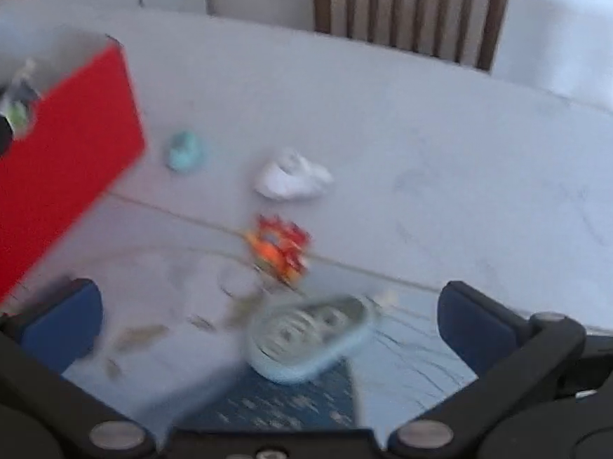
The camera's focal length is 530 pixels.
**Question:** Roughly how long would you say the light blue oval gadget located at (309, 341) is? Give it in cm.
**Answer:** close to 7.5 centimetres

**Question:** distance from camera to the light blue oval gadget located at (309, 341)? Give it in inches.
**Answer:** The light blue oval gadget located at (309, 341) sits about 11.6 inches away.

